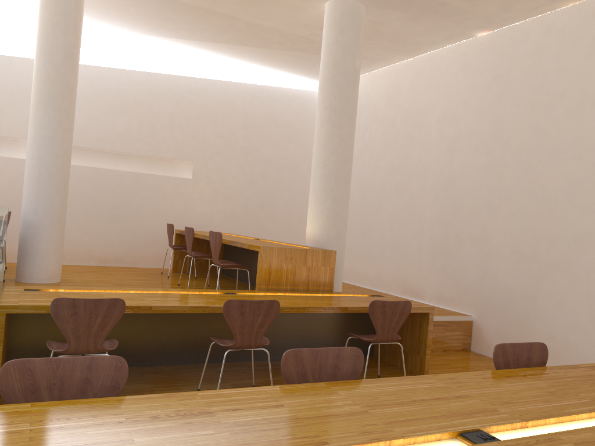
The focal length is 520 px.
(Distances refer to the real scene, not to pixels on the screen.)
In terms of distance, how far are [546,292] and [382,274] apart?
8.41 ft

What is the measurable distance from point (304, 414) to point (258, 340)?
5.75ft

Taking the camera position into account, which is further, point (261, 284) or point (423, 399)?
point (261, 284)

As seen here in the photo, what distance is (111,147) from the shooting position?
7.31 m

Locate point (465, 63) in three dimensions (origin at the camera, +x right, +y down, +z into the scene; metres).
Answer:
(1.94, -1.84, 5.96)

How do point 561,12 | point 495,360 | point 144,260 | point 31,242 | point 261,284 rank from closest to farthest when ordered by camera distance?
point 495,360, point 261,284, point 561,12, point 31,242, point 144,260

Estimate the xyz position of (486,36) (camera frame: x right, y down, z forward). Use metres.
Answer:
(2.09, -2.06, 5.70)

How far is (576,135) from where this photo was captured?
4640 millimetres

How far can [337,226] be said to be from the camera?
527 cm

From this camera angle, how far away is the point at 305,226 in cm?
874

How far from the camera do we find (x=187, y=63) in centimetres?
787

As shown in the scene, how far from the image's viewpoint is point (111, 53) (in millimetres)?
7387

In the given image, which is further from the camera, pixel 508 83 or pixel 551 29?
pixel 508 83

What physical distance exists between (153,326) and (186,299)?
58 centimetres

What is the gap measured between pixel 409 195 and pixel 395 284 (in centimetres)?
118

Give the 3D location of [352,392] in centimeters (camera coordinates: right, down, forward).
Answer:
(20, 62, 188)

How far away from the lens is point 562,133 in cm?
477

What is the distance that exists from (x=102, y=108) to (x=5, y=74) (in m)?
1.23

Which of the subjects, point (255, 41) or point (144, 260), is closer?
point (255, 41)

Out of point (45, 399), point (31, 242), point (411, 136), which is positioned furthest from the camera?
point (411, 136)

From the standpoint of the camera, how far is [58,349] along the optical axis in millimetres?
2914

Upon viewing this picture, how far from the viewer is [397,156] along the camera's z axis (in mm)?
6965

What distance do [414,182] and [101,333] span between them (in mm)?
4682
